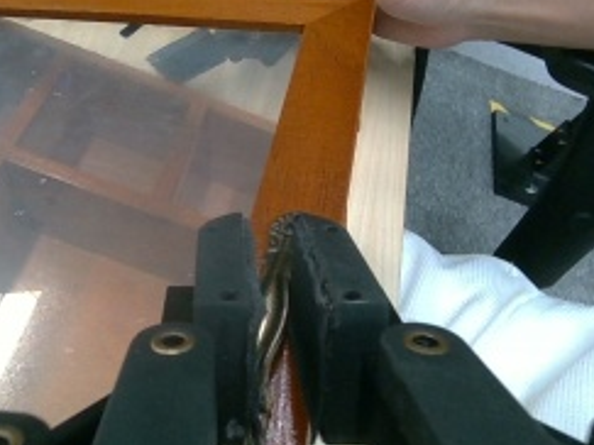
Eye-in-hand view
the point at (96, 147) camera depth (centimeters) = 18.1
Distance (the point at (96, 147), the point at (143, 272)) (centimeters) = 5.5
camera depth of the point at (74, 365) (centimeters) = 12.8
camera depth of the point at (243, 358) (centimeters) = 8.0
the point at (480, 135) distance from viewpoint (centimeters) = 139.4
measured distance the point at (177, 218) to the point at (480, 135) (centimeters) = 133.7
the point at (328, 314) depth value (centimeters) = 7.9
